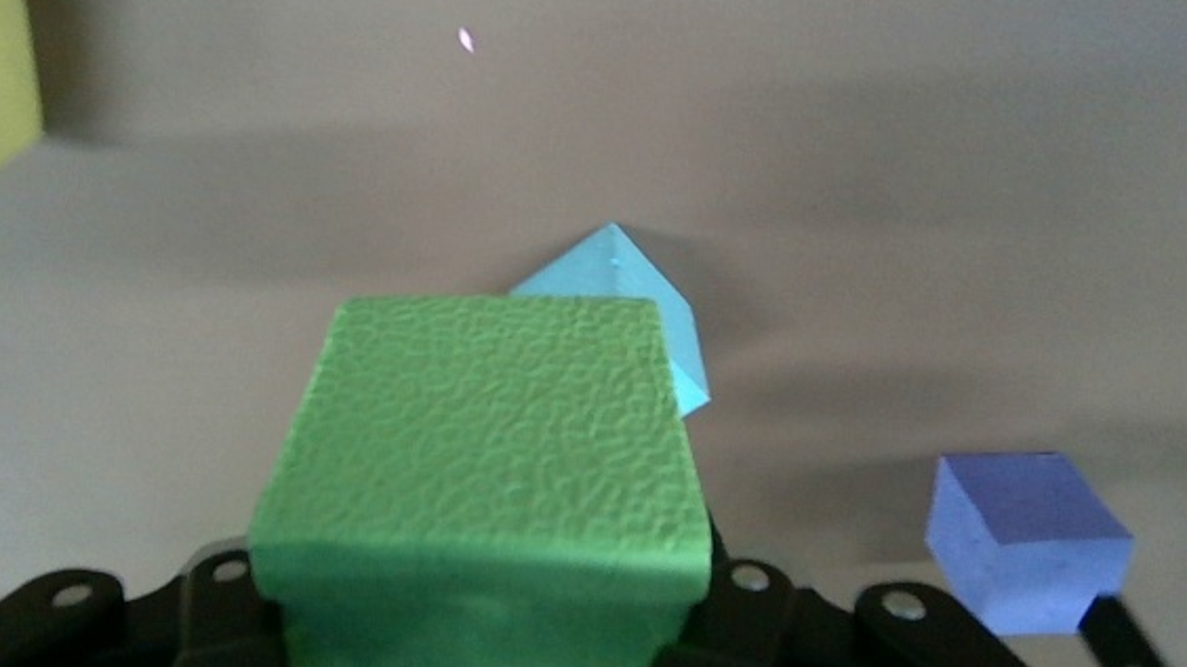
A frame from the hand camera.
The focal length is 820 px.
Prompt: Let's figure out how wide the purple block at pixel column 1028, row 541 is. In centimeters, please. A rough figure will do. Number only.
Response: 9

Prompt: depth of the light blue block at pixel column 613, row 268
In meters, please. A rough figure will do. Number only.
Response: 0.32

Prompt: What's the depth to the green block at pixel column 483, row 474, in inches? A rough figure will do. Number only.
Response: 5

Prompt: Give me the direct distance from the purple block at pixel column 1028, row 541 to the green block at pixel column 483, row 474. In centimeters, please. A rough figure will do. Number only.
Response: 35

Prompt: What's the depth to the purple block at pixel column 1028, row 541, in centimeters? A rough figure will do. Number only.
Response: 36

